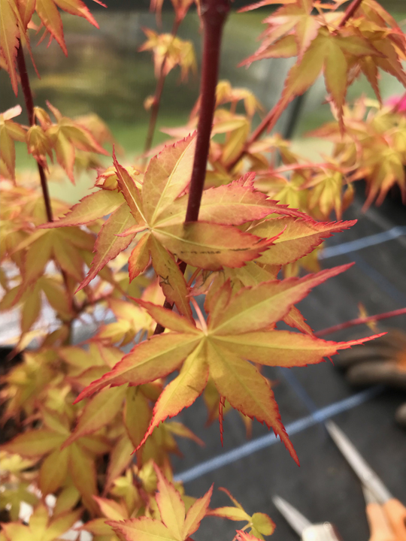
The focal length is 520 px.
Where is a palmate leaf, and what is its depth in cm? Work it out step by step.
Position in the image: (225, 351)
Opposite edges: (77, 400), (349, 265)
Apparent size = sqrt((349 - 77)^2 + (400 - 265)^2) = 304 px
Real size ≈ 7.8 cm
Depth = focal length * real size / apparent size = 520 * 7.8 / 304 = 13.3 cm
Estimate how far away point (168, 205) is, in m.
0.139
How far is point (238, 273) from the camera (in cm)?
14.0
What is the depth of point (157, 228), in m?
0.138
